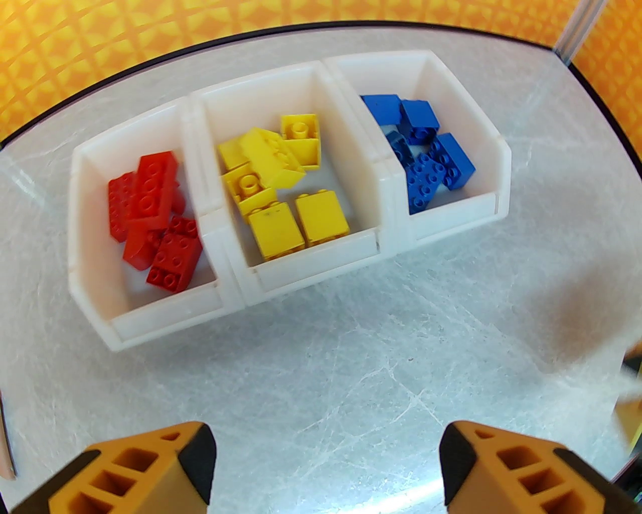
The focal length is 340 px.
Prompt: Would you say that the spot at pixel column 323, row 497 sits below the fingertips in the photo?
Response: Yes.

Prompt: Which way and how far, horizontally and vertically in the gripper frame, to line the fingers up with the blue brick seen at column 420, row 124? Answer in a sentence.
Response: You'd move 11.3cm right and 7.4cm up.

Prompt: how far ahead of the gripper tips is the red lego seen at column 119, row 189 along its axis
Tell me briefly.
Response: 22.8cm or so.

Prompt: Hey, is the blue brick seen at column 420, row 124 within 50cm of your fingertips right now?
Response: Yes.

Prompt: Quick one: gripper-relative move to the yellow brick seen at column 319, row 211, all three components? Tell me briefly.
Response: Should be 1.4cm right, 0.5cm up and 18.8cm forward.

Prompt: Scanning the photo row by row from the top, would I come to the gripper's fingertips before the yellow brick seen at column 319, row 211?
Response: No.

